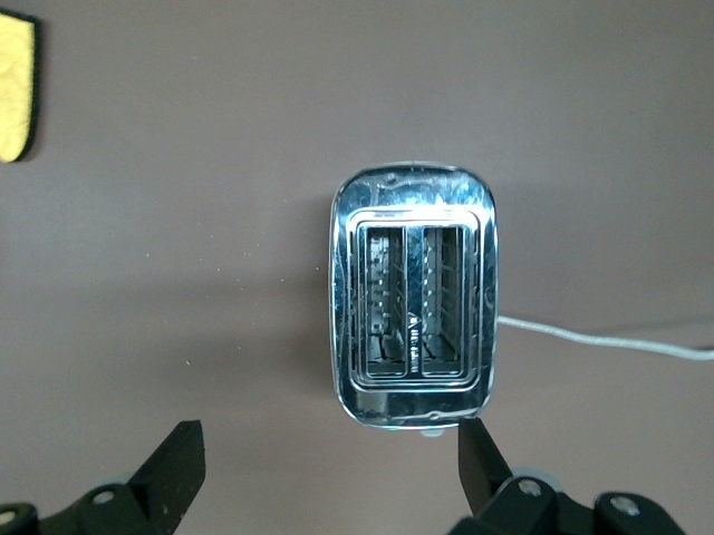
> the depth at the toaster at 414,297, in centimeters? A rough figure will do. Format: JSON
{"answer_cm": 40}
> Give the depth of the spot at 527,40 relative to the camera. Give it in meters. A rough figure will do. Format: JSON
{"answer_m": 0.54}
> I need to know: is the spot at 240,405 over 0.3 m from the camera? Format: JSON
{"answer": true}
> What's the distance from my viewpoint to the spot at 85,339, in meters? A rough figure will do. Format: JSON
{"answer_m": 0.58}
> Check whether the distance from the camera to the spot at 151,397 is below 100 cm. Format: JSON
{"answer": true}
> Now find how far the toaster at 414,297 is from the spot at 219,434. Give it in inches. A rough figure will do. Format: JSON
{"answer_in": 15}
